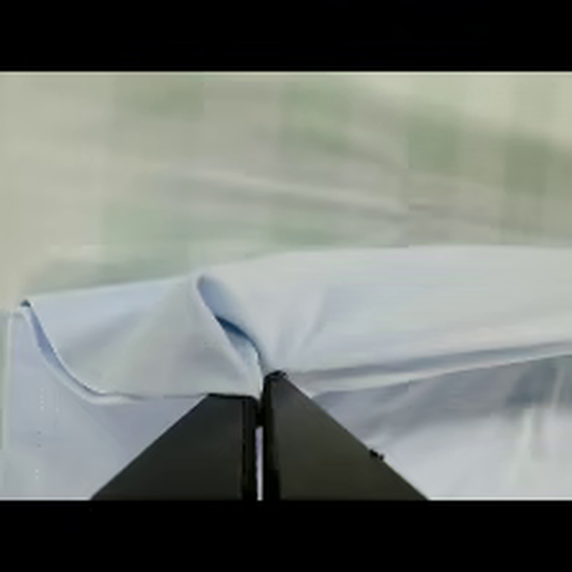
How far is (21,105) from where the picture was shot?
23.1 centimetres

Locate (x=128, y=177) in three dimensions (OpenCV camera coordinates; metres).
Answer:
(-0.057, -0.049, 0.253)

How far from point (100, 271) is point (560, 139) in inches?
11.99

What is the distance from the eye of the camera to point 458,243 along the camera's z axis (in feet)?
1.157

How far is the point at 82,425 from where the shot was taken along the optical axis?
9.81 inches

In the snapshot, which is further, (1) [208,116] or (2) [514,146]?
(2) [514,146]

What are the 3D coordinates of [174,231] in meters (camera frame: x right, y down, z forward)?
(-0.039, -0.028, 0.264)

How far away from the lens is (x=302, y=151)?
0.295 metres

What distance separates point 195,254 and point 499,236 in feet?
0.650

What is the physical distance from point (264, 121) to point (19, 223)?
118 millimetres

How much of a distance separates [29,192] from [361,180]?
161mm

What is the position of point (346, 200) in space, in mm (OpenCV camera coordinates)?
(40, -48, 309)

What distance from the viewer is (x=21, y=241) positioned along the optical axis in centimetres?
23.4

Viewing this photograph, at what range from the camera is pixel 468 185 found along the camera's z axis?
352mm

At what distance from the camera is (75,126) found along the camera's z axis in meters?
0.241

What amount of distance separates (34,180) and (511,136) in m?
0.276

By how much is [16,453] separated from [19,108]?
133mm

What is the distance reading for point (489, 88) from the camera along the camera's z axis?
1.164ft

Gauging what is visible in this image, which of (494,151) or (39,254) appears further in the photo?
(494,151)

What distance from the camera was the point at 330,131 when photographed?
30.2 centimetres
